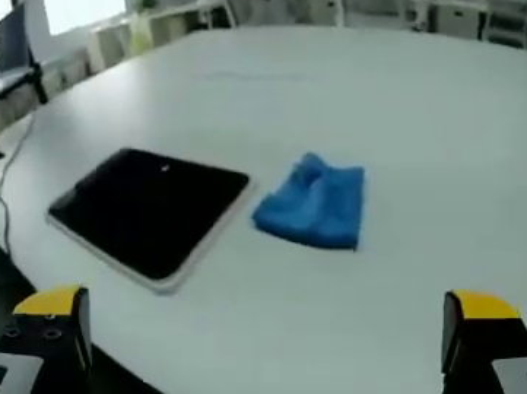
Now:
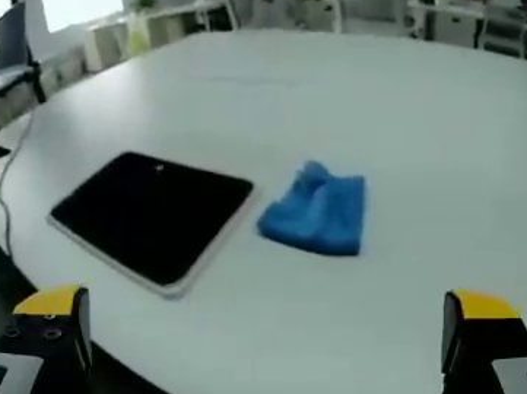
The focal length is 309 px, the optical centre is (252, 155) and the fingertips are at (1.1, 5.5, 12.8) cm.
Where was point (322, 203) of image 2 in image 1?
[319, 196]
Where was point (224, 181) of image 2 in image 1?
[218, 174]
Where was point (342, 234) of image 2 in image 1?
[338, 226]
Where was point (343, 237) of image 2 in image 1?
[340, 229]
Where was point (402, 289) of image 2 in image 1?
[400, 285]
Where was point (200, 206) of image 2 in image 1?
[195, 201]
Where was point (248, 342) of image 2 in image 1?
[241, 338]
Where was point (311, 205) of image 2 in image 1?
[308, 197]
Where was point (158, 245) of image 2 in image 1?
[155, 242]
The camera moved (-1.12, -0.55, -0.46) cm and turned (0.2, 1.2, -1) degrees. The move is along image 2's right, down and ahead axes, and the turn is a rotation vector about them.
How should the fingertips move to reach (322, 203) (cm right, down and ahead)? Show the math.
In image 1: (319, 196)
Lens distortion: too large to triangulate
Depth by eye ≈ 28.9 cm
Right of the camera ≈ 6.8 cm
Down from the camera ≈ 4.6 cm
From the fingertips = (right, down, depth) - fingertips = (6.8, 4.6, 28.9) - (1.1, 5.5, 12.8) = (5.7, -0.9, 16.1) cm
Between the fingers? no
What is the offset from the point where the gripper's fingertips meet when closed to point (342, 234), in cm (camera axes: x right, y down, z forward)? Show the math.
In image 1: (338, 226)
Lens distortion: too large to triangulate
Depth by eye ≈ 26.0 cm
Right of the camera ≈ 8.0 cm
Down from the camera ≈ 7.0 cm
From the fingertips = (right, down, depth) - fingertips = (8.0, 7.0, 26.0) - (1.1, 5.5, 12.8) = (6.9, 1.5, 13.2) cm
Between the fingers? no
